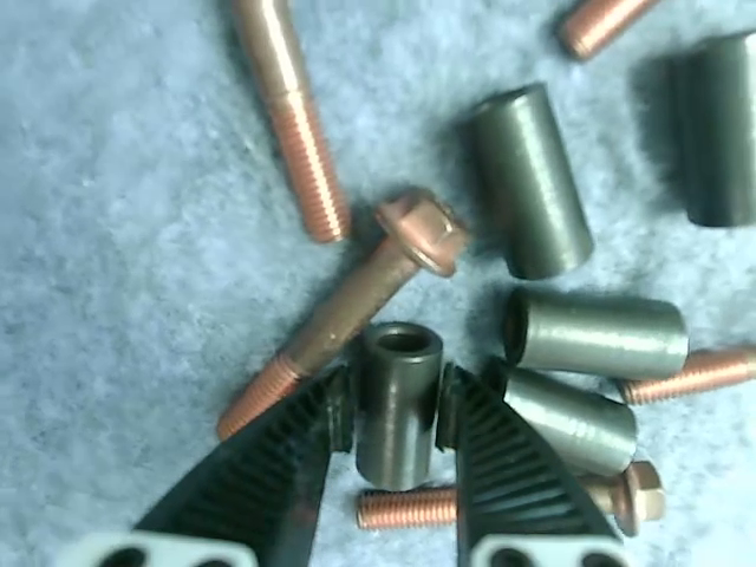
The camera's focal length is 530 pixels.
The single sleeve is roughly 17mm across.
In the real world, the longest dimension of the single sleeve is about 38mm.
The 3D distance between the single sleeve at x=401, y=443 and the flanged bolt at x=378, y=285 comes to 35mm.
